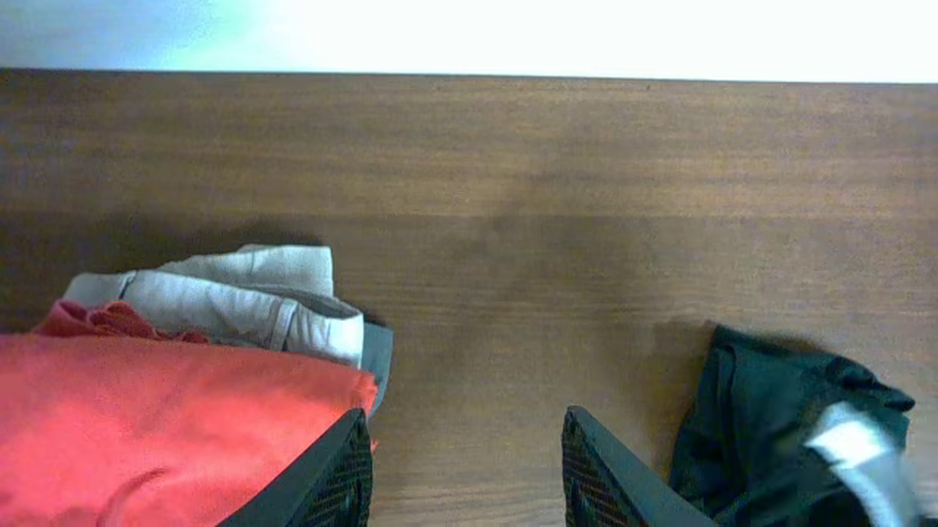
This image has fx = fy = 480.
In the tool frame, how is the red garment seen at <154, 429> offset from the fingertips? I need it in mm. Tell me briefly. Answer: Move the gripper 175mm left, 125mm down and 123mm forward.
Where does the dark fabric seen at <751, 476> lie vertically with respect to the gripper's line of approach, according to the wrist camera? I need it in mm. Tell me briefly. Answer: Just 267mm down.
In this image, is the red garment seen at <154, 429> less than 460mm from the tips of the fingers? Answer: yes
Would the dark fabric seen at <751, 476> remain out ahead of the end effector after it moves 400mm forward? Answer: no
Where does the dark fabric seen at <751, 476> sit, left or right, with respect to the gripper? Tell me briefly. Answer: Hmm, right.
